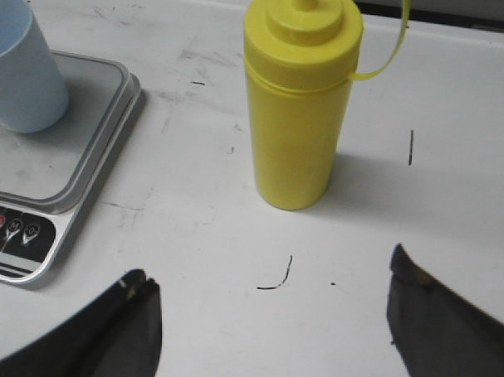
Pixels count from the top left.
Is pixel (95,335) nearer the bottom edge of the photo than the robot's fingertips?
Yes

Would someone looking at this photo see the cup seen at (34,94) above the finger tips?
Yes

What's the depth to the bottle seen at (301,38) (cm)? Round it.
19 cm

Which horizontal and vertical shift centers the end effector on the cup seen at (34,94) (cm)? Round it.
Left: 17 cm, up: 3 cm

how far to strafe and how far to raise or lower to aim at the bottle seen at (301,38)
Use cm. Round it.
Right: 1 cm, up: 7 cm

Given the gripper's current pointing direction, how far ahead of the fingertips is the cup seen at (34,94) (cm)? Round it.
20 cm

